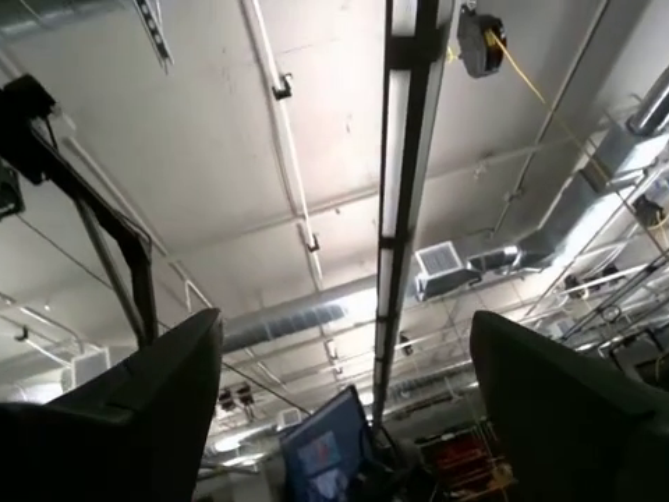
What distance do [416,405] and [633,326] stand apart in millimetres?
1943

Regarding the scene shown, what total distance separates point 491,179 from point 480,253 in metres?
0.569

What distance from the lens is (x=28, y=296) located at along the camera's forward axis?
188.9 cm

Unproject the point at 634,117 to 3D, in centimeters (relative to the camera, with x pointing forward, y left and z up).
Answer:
(181.0, -117.4, 52.1)

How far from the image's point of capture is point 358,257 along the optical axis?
2.349 m

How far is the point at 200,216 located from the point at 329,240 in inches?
25.35

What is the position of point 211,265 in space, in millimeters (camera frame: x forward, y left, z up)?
(2060, 570, -68)

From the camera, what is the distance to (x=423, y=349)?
3.667 m

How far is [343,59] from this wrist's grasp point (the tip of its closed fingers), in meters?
1.407

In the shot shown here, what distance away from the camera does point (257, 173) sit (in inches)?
65.87

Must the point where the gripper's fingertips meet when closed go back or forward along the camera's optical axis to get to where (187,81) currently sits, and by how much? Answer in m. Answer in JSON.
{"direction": "forward", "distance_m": 1.178}

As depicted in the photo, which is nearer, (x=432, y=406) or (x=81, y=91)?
(x=81, y=91)

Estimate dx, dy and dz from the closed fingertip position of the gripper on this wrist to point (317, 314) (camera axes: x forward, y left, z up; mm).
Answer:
(2437, 106, -338)

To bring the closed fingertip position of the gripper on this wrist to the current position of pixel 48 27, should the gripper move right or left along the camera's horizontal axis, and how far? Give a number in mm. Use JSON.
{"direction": "left", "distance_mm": 684}

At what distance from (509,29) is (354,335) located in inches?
92.77

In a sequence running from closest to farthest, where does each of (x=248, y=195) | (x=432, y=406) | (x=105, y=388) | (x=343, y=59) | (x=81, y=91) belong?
(x=105, y=388), (x=81, y=91), (x=343, y=59), (x=248, y=195), (x=432, y=406)

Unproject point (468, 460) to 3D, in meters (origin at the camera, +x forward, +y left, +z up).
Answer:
(3.534, -1.041, -1.631)

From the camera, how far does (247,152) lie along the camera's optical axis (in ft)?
5.175

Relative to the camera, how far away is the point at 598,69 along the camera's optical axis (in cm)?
173.4

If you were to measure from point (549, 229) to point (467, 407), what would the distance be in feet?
5.966

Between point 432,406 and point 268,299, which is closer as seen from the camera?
point 268,299

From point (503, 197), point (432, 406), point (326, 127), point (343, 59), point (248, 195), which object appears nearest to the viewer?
point (343, 59)

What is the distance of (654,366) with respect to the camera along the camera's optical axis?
3776 mm

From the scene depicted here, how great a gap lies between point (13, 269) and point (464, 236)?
2137 mm

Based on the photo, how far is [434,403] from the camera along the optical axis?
12.349 ft

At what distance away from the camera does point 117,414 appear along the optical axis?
2.21 inches

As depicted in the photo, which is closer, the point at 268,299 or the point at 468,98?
the point at 468,98
